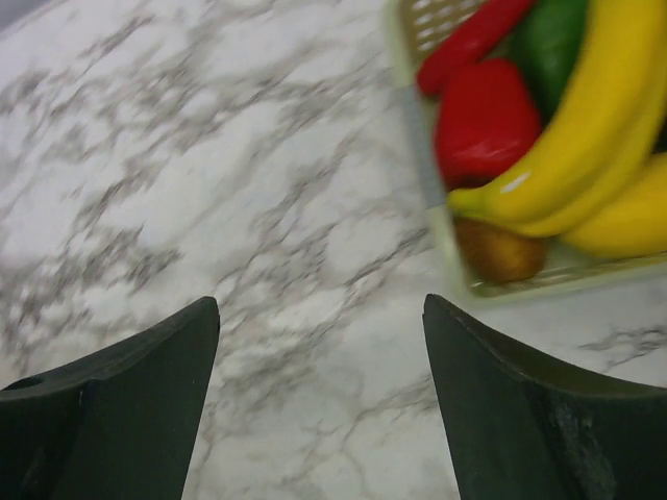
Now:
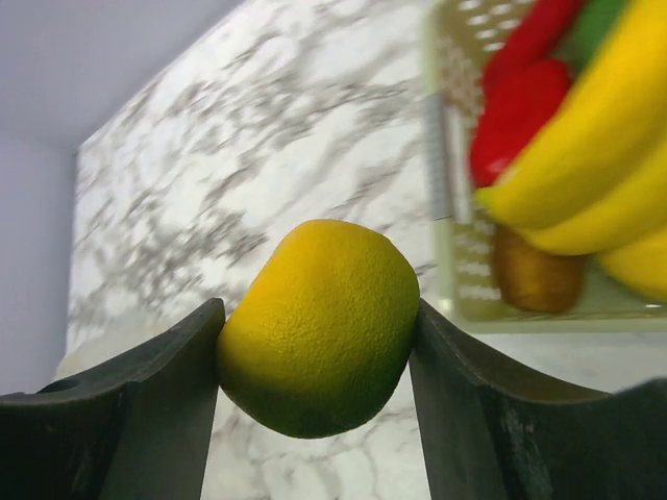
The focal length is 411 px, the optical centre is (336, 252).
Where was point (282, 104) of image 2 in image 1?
[177, 101]
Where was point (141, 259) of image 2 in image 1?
out of view
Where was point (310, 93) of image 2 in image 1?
[212, 89]
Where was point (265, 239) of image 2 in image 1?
[179, 255]
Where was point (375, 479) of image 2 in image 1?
[362, 479]
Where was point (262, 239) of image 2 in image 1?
[174, 255]
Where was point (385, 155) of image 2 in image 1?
[317, 154]
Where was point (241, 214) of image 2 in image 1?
[137, 230]
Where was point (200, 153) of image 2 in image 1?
[58, 161]
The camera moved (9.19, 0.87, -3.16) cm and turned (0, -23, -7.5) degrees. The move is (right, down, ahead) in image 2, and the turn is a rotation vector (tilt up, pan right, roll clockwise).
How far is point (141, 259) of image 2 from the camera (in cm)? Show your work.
Match in image 1: out of view, so can't triangulate
Depth by eye ≈ 61.6 cm
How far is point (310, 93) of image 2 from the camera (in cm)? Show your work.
Match in image 1: (212, 89)
Lens distortion: small
Without the rotation = (212, 89) rotated by (0, 23, 7.5) degrees = (402, 90)
Disparity in x = 402 - 310 = 92 px
Pixels from centre = 402 - 336 = 66 px
Depth = (focal length * move right - pixels from centre * move ahead) / disparity = (411 * 9.19 - 66 * (-3.16)) / 92 = (3777.09 - (-208.56)) / 92 = 3985.65 / 92 = 43.3 cm
